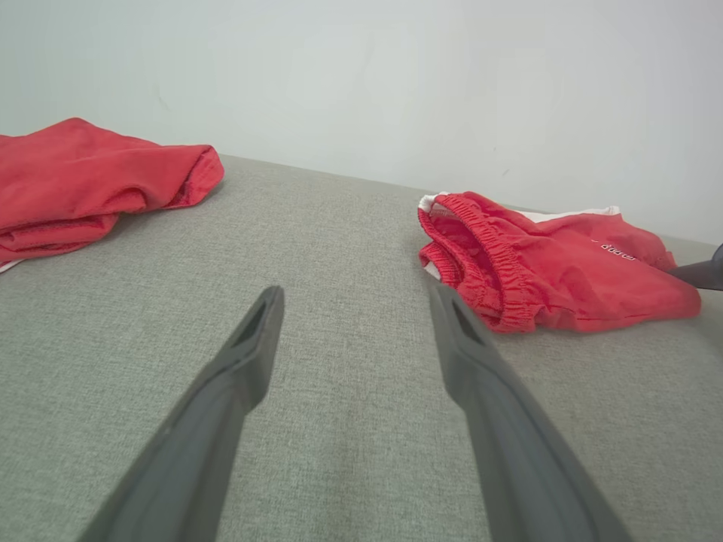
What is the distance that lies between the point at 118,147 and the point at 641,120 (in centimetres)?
73.5

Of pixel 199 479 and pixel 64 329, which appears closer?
pixel 199 479

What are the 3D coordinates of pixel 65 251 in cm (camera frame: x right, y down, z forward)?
(-21.9, -1.5, 26.0)

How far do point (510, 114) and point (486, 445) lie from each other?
25.15 inches

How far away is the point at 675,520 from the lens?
0.186m

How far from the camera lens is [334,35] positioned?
21.48 inches

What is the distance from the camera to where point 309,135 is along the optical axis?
62.4cm

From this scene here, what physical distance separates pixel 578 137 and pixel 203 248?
61.9 centimetres

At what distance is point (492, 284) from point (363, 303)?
0.296 ft

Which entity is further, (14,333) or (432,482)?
(14,333)

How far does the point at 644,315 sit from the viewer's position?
0.946 ft

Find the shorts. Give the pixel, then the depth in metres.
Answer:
(547, 264), 0.270 metres

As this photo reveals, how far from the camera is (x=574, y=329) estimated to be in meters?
0.270

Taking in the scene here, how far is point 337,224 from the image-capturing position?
1.143 ft

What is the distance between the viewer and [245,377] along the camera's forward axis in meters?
0.080

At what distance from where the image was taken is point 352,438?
19.2cm

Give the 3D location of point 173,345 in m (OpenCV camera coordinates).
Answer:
(-0.114, 0.045, 0.216)
